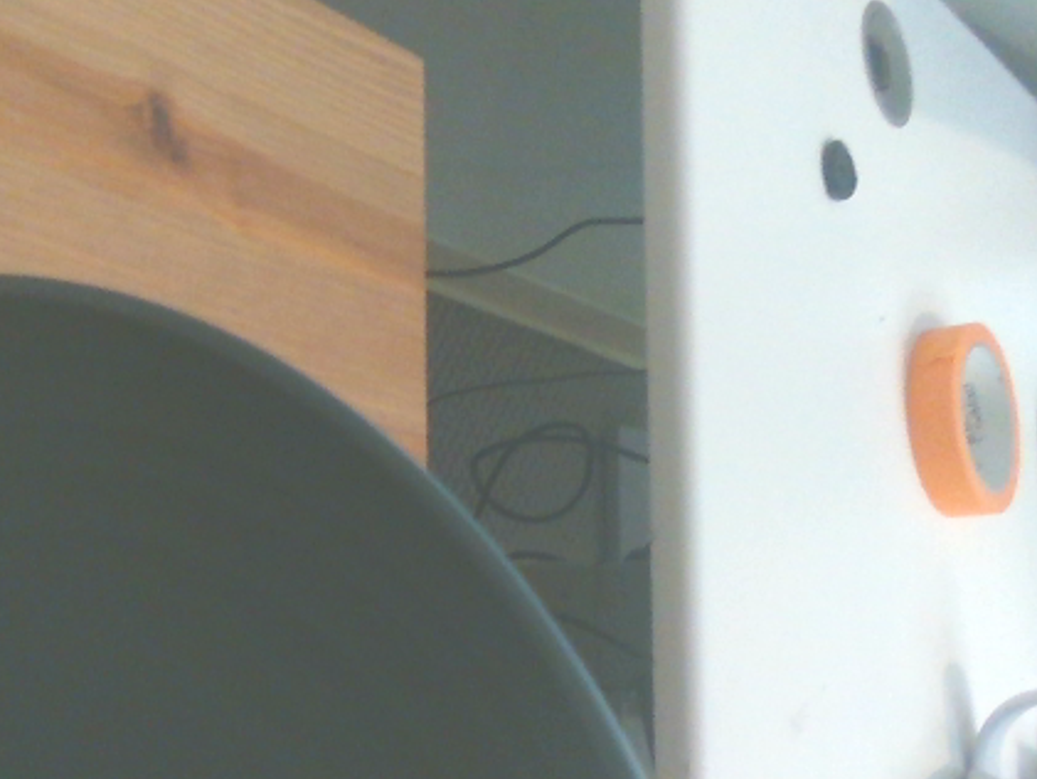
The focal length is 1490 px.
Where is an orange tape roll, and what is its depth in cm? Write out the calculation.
Pixel: (959, 378)
Endpoints: (956, 327), (968, 514)
Span in pixels = sqrt((968 - 956)^2 + (514 - 327)^2) = 187 px
Physical span: about 9.8 cm
Distance from the camera = focal length * physical span / span in pixels = 1490 * 9.8 / 187 = 78.1 cm
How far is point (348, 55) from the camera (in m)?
0.49
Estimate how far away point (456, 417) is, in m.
1.71
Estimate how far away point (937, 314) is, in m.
0.82
